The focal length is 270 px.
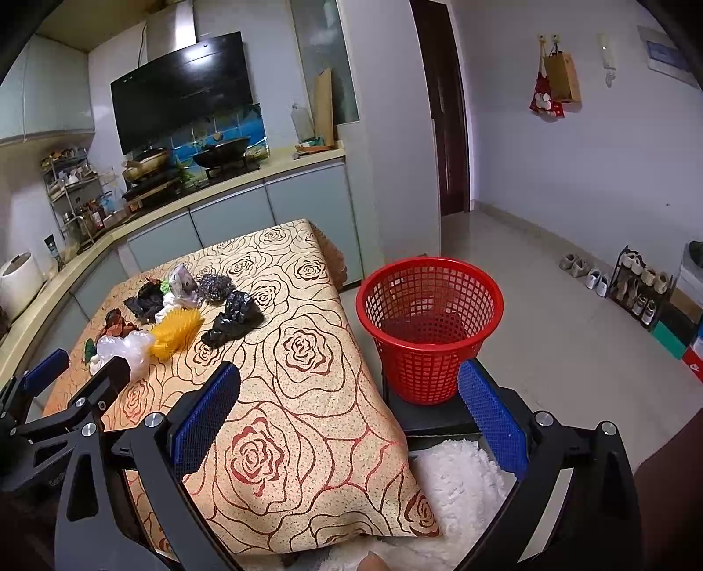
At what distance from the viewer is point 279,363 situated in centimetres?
29.4

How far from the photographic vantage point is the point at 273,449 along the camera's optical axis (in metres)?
0.21

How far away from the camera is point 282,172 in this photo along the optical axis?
1084 millimetres

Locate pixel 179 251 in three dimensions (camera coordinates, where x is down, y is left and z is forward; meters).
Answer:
(-0.169, 0.785, 1.062)

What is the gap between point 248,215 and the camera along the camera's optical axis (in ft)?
3.66

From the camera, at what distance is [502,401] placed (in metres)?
0.07

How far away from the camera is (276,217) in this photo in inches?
46.04

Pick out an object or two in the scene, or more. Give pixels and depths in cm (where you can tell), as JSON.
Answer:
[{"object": "red mesh basket", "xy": [428, 324]}, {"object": "white fluffy mat", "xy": [456, 483], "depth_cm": 23.0}, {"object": "shoe rack", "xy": [641, 285]}]

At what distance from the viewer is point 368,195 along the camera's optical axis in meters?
1.07

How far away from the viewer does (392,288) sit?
17.51 inches

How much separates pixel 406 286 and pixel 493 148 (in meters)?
2.05

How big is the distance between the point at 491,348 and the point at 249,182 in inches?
50.00

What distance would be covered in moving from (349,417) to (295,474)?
2.90 inches

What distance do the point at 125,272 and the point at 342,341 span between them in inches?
49.94

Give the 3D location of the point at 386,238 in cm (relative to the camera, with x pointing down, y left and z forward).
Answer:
(-21.4, -15.7, 113.1)

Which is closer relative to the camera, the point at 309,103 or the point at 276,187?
the point at 276,187

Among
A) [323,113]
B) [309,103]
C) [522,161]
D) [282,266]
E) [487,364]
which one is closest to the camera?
[282,266]

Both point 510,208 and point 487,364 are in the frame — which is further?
point 510,208
